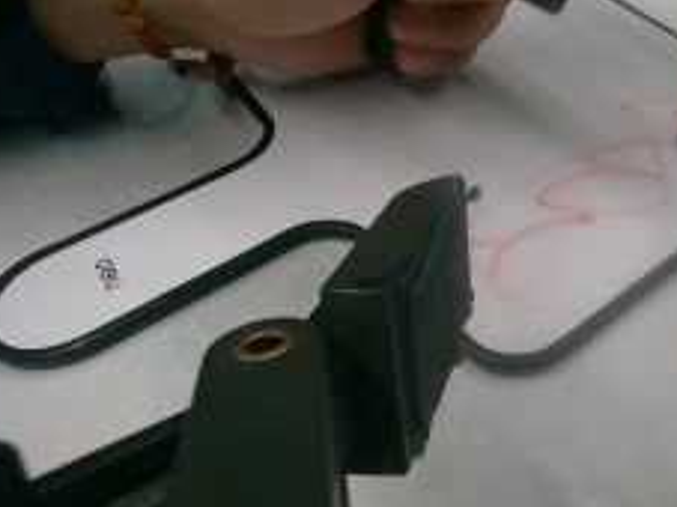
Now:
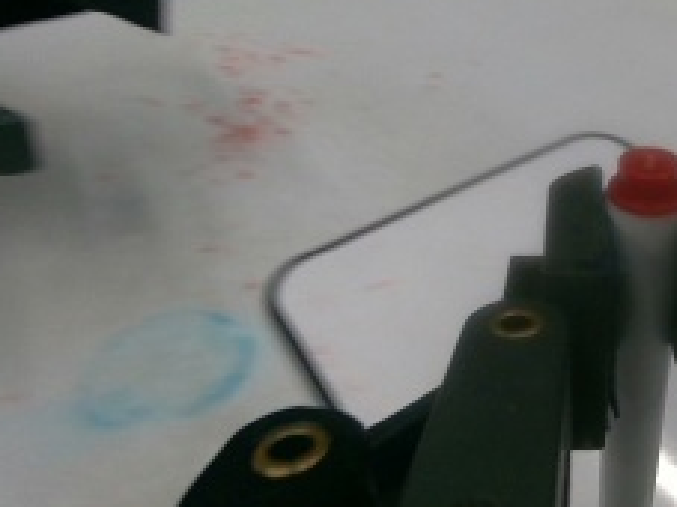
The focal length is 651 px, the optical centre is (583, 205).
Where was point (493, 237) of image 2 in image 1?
hidden
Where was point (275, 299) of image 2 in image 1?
hidden
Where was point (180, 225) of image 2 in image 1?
hidden
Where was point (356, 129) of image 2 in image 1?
out of view
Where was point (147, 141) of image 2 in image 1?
out of view
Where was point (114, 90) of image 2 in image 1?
out of view
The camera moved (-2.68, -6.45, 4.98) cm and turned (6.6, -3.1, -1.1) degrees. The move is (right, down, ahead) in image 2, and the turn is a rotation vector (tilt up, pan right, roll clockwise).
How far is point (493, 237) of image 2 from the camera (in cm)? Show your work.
Same point in image 1: hidden, so can't triangulate
Estimated depth ~ 24.5 cm
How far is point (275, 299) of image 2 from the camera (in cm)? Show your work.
Same point in image 1: hidden, so can't triangulate
Estimated depth ~ 21.9 cm
